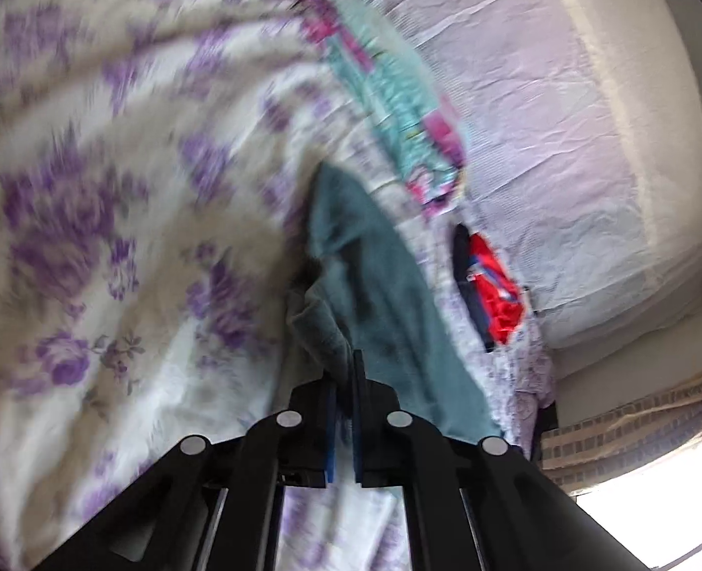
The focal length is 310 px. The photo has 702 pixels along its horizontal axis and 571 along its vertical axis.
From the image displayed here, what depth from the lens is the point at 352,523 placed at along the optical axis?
0.500 feet

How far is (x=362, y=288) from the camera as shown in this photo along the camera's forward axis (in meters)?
0.229

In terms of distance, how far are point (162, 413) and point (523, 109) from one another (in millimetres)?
928

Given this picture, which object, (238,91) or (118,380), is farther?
(238,91)

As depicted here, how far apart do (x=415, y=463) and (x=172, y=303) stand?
0.109 m

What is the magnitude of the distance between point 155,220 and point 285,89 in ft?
0.679

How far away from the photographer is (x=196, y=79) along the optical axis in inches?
6.01

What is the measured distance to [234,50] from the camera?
0.189 m

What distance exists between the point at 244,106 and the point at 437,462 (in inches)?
8.98

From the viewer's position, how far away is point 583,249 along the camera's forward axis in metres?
0.762

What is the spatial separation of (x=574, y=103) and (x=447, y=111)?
0.469 meters

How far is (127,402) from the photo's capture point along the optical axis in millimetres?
83

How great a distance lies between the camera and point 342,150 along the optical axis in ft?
1.019

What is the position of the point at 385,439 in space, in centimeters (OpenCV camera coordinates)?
(1.0, 4.2, 7.5)

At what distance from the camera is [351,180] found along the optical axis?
0.932ft

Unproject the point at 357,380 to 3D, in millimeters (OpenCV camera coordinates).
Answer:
(2, 32, 101)

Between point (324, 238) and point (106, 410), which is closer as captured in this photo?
point (106, 410)

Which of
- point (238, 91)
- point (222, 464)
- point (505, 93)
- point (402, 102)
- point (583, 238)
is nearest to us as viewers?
point (222, 464)

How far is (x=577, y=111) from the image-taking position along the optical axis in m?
0.571

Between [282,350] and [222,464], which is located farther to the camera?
[282,350]

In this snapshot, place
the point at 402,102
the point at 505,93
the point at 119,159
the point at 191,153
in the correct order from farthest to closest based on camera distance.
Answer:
the point at 505,93 → the point at 402,102 → the point at 191,153 → the point at 119,159

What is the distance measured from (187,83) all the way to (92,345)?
0.170 meters

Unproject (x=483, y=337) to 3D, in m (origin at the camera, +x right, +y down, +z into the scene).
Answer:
(0.302, 0.119, 0.644)
